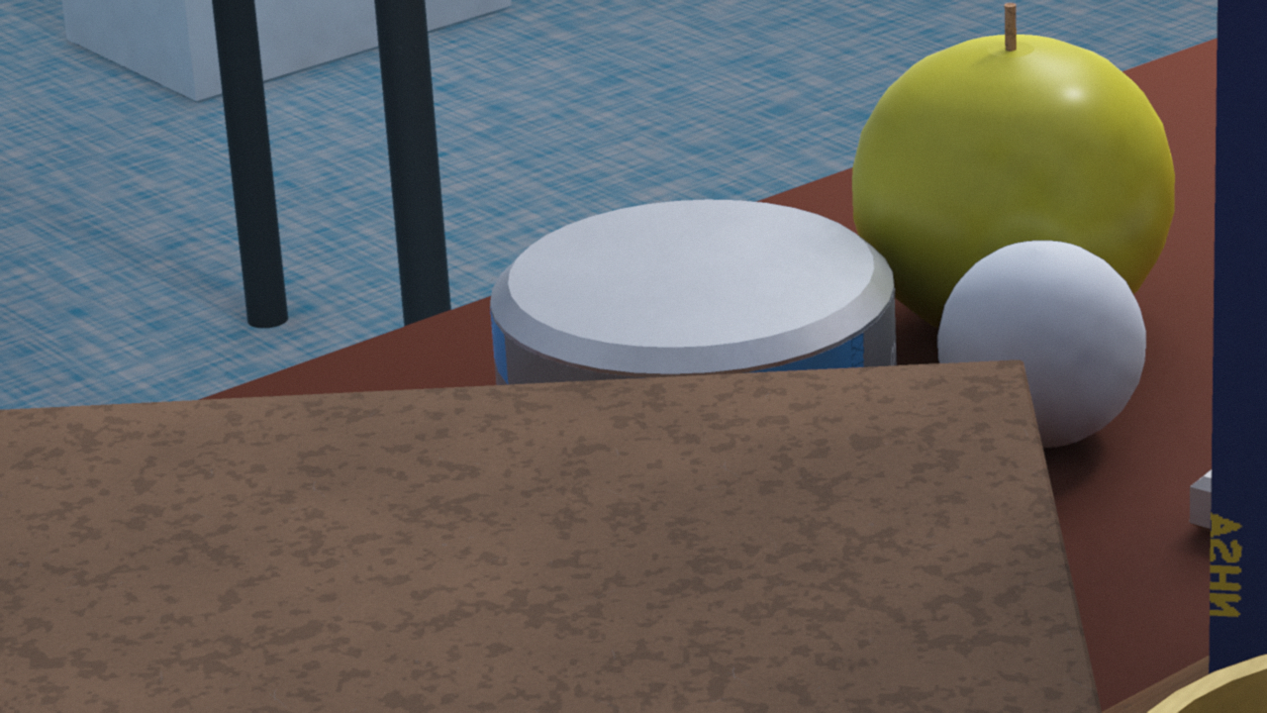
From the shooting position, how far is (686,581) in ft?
1.970

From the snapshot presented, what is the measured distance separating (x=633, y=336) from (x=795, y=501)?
0.354ft

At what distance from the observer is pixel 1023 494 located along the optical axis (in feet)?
2.042

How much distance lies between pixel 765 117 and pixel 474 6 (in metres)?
0.345

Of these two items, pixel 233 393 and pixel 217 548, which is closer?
pixel 217 548

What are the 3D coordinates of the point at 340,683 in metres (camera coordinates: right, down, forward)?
(-0.047, 0.053, 0.576)

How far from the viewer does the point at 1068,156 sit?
75.6 centimetres

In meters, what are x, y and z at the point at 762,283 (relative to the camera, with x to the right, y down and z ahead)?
(0.027, -0.015, 0.745)

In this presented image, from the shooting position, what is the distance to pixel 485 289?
8.089 feet

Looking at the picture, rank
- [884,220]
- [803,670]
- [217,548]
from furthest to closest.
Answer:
1. [884,220]
2. [217,548]
3. [803,670]

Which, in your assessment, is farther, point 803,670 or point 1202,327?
point 1202,327

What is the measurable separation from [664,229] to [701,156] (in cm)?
189.6

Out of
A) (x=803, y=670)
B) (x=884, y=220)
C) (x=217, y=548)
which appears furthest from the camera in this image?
(x=884, y=220)

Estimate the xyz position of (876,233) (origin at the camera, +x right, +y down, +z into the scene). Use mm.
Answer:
(53, -27, 777)

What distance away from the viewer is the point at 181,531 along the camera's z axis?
62.8cm

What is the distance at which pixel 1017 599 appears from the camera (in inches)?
23.18

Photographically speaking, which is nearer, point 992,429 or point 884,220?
point 992,429

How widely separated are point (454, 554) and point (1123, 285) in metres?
0.185

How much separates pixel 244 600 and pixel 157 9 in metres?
2.268

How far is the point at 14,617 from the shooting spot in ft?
1.977

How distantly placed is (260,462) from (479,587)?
0.066 meters

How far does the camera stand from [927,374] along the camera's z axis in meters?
0.668

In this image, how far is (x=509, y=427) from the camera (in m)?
0.658
